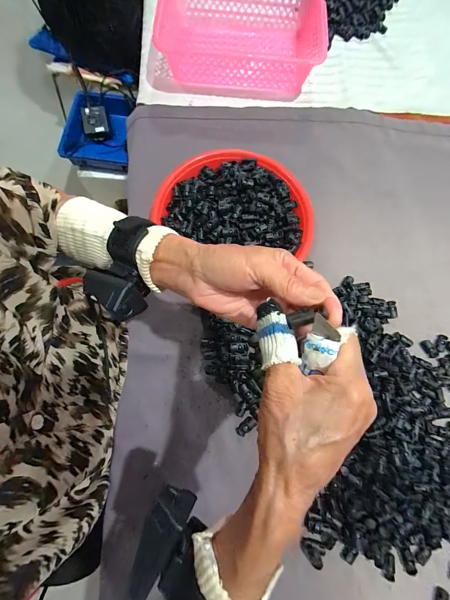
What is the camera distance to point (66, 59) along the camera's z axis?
808 mm

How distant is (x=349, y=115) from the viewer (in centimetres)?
51.9

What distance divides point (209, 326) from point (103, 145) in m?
0.767

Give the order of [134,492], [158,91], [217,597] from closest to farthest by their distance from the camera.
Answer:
[217,597]
[134,492]
[158,91]

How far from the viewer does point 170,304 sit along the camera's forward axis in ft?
1.380

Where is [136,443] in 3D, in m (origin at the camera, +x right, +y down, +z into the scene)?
(-0.122, 0.193, 0.372)

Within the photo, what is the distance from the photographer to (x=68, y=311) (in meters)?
0.327

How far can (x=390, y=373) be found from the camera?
1.239 feet

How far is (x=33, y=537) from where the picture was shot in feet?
0.792

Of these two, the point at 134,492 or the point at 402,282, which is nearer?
the point at 134,492

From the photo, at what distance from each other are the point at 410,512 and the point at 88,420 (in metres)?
0.407

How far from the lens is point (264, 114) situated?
515mm

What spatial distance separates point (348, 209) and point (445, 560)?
510mm

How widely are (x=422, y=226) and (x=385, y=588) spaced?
0.526 m

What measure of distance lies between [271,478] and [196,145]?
1.700ft

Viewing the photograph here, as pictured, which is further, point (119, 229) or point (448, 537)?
point (448, 537)

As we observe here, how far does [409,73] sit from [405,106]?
0.286 feet

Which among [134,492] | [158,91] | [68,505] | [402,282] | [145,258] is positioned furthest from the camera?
[158,91]

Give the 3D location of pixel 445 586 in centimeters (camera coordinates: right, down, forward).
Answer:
(27.6, 35.7, 35.7)

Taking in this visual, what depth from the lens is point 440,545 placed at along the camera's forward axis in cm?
36.3

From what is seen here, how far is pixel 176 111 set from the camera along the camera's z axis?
19.74 inches

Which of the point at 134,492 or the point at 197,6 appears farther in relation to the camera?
the point at 197,6

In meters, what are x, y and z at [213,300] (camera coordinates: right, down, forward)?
(-0.010, -0.001, 0.225)
